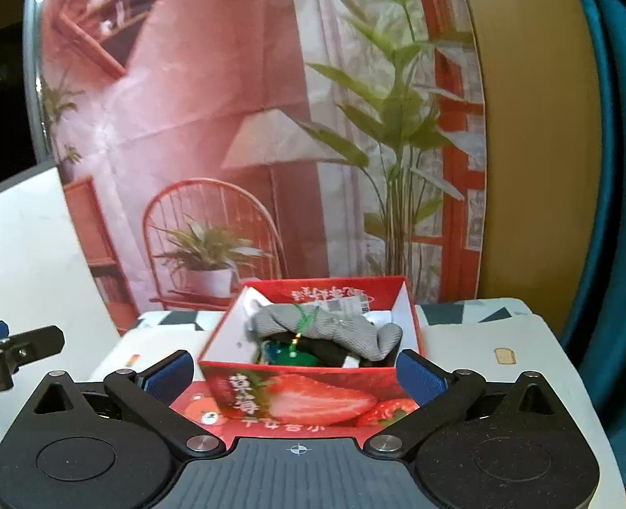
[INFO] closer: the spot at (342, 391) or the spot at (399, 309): the spot at (342, 391)
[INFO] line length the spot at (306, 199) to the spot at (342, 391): 19.6 inches
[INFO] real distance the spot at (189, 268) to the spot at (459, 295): 31.0 inches
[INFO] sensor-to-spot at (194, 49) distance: 24.7 inches
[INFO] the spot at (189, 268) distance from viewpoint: 35.3 inches
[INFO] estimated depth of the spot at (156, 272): 36.3 inches
